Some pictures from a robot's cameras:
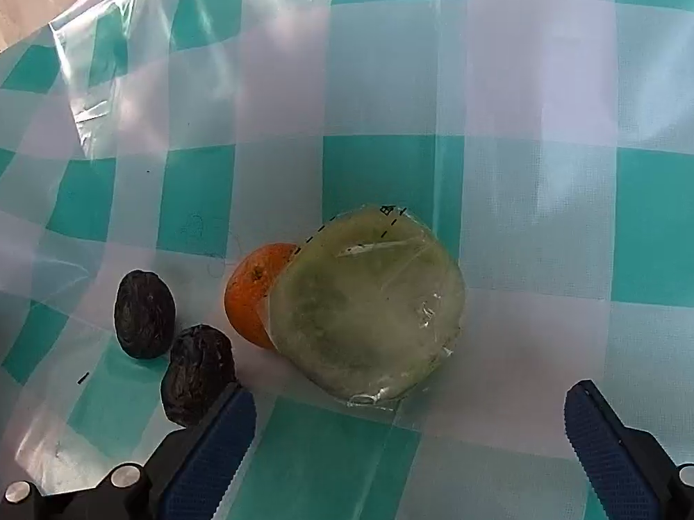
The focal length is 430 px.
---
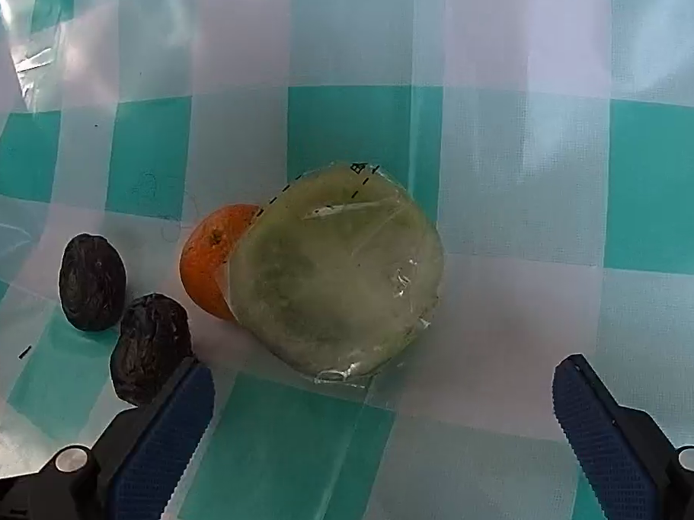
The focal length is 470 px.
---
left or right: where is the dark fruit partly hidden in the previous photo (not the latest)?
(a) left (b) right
a
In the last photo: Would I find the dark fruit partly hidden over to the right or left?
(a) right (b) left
b
